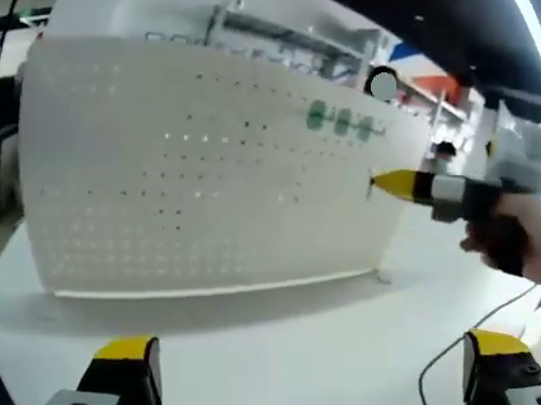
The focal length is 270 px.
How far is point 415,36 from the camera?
9.115ft

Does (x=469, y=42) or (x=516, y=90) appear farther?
(x=516, y=90)

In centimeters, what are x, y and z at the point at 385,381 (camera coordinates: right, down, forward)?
(15.8, 26.2, 30.4)

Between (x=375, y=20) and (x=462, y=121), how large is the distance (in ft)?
7.745

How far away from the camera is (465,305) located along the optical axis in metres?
0.501

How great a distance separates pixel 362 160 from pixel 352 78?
285.8 centimetres

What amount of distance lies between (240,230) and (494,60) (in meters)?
4.235

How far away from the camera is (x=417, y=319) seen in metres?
0.447

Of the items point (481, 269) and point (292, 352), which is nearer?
point (292, 352)

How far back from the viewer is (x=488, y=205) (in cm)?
18.1

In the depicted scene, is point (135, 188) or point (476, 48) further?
point (476, 48)

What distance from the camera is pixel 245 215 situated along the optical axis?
406mm

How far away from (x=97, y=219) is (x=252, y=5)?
9.559ft

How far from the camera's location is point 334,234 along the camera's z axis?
19.65 inches

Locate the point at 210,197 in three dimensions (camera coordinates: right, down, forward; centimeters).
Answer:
(-8.5, -0.7, 37.2)

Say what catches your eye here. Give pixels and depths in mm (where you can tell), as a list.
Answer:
- dark cable (457, 345)
- smooth white tabletop (280, 371): 314 mm

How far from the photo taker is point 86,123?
0.868ft

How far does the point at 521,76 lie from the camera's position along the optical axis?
7.714 feet
